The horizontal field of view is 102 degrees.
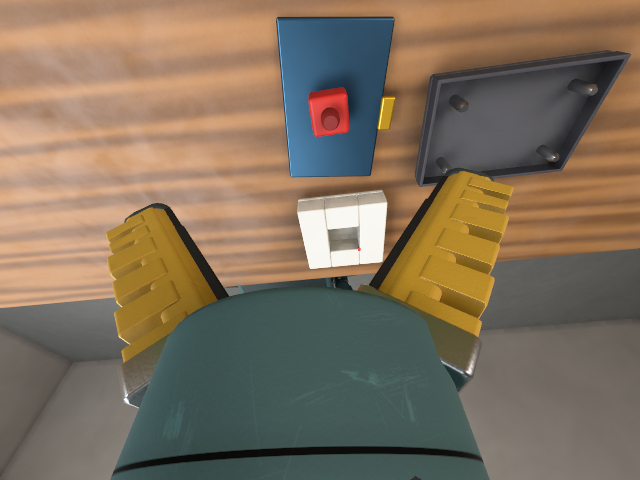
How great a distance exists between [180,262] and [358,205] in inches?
7.75

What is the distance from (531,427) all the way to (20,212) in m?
2.488

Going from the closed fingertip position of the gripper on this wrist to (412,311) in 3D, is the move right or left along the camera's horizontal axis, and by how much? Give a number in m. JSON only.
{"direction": "right", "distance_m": 0.025}

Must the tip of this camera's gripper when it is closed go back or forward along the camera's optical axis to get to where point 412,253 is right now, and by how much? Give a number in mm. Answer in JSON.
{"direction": "back", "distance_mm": 45}

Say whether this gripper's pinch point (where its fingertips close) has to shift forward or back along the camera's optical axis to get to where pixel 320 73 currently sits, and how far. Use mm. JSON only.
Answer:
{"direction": "forward", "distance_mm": 75}

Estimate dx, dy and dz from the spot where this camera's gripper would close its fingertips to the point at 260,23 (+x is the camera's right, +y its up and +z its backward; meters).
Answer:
(-0.034, 0.135, -0.057)

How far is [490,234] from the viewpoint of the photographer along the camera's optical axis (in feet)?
0.247

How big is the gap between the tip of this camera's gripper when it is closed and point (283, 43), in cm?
14.1

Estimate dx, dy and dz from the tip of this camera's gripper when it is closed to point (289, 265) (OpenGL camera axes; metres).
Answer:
(-0.036, -0.046, -0.233)

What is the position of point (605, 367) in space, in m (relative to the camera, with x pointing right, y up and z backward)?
(2.031, -0.907, -1.835)

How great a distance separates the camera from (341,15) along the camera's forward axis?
0.569ft

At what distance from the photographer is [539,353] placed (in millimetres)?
1948

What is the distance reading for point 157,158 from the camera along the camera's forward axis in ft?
0.786

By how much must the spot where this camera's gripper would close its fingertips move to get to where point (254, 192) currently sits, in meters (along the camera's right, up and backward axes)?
(-0.062, 0.038, -0.151)

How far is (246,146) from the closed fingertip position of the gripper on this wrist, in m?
0.150

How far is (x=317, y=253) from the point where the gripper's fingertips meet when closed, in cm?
18.4

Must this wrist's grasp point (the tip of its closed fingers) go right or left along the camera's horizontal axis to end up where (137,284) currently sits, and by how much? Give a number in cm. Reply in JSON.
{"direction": "left", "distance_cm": 4.7}

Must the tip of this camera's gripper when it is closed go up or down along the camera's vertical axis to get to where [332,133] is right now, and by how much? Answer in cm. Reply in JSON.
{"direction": "up", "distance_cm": 7.3}

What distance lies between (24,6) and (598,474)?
104.62 inches

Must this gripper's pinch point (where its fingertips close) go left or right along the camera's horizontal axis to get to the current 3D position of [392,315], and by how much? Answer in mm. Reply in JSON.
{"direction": "right", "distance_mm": 19}
